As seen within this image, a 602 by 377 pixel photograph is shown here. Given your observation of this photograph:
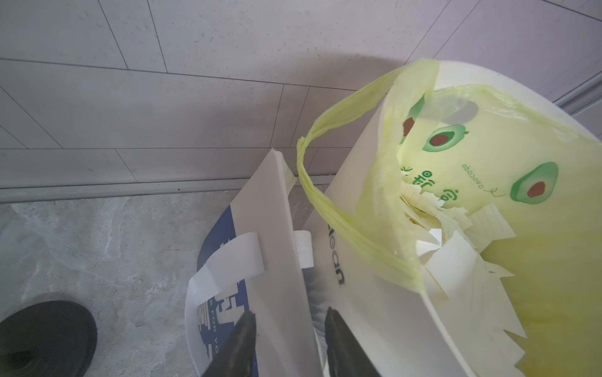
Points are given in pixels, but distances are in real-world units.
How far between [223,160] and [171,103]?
0.125 meters

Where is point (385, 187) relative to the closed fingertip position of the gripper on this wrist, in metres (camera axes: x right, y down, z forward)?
(0.045, -0.055, 0.006)

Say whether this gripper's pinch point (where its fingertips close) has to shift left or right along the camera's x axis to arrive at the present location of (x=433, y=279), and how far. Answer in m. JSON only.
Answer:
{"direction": "right", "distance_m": 0.121}

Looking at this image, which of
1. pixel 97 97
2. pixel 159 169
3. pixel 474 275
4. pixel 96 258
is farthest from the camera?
pixel 159 169

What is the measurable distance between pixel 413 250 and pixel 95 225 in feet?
1.372

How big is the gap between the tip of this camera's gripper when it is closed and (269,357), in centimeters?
5.5

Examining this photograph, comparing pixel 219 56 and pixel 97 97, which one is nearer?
pixel 219 56

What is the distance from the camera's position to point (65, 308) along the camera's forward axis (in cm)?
26.1

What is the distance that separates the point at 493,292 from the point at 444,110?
16.8 cm

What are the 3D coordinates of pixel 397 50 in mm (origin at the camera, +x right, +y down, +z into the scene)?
(126, -166, 253)

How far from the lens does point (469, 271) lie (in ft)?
0.651

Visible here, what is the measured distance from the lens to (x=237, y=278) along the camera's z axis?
0.153 meters

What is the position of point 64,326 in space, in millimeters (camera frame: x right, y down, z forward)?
(-273, 144, 250)

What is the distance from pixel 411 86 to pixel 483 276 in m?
0.186

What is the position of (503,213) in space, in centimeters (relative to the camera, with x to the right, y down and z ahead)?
(24.6, 1.7, 24.3)

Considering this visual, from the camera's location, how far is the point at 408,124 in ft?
0.694

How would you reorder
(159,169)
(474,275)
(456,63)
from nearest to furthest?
(456,63)
(474,275)
(159,169)

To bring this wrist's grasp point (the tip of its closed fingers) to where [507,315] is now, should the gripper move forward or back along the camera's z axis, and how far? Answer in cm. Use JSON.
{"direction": "forward", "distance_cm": 9.2}

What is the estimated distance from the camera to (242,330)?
7.8 centimetres

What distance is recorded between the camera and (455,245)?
0.205 metres

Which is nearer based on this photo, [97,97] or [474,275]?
[474,275]

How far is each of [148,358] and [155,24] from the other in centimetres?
36.2

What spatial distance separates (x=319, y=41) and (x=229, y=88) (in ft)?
0.387

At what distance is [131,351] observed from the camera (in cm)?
27.2

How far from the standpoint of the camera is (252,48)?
225mm

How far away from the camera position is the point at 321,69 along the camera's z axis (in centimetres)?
25.8

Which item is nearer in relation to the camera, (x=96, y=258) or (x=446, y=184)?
(x=446, y=184)
